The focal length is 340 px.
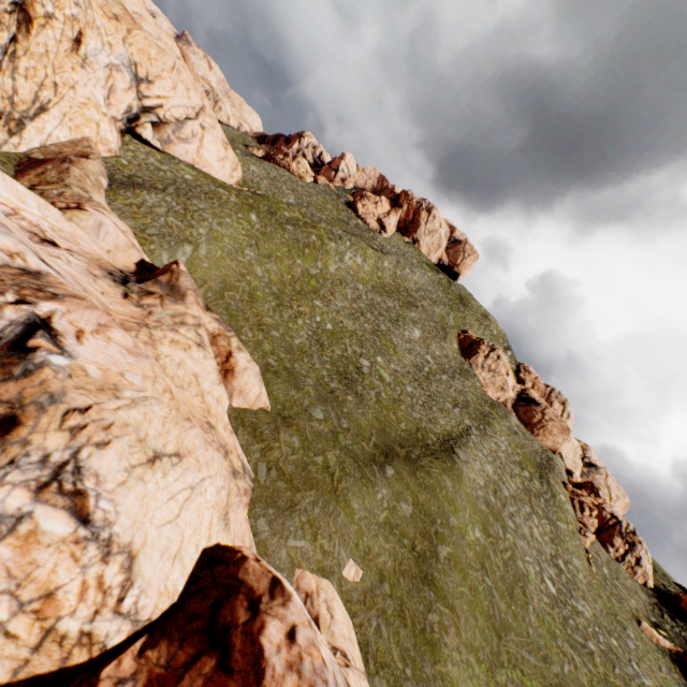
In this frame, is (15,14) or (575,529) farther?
(575,529)

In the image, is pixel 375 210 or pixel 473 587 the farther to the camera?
pixel 375 210

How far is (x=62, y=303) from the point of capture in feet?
32.3

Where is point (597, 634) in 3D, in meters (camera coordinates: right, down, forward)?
(20.27, 23.27, 27.42)

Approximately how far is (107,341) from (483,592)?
25234 mm

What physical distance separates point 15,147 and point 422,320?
50.0 metres

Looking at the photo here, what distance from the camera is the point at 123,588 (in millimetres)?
8266

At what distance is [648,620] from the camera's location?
36281mm

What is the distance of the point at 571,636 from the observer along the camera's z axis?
2505 cm

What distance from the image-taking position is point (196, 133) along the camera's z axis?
3809 centimetres

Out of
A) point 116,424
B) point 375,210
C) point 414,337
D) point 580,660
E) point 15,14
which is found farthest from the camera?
point 375,210

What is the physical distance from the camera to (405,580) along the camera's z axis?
1842 cm

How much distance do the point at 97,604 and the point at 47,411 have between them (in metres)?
4.59

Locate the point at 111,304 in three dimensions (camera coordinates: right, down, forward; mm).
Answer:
(-10825, -1825, 16000)

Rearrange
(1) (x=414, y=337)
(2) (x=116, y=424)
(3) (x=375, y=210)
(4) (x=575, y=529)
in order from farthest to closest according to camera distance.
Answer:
(3) (x=375, y=210) → (1) (x=414, y=337) → (4) (x=575, y=529) → (2) (x=116, y=424)

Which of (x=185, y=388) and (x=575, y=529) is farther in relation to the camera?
(x=575, y=529)

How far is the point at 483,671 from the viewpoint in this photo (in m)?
17.3

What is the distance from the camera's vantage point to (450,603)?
749 inches

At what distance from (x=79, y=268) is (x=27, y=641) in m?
14.5

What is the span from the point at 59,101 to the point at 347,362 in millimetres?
29959

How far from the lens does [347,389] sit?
31.0 metres

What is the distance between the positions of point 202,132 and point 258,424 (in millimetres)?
35309

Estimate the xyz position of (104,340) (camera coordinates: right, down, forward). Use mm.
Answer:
(-7225, -81, 10391)
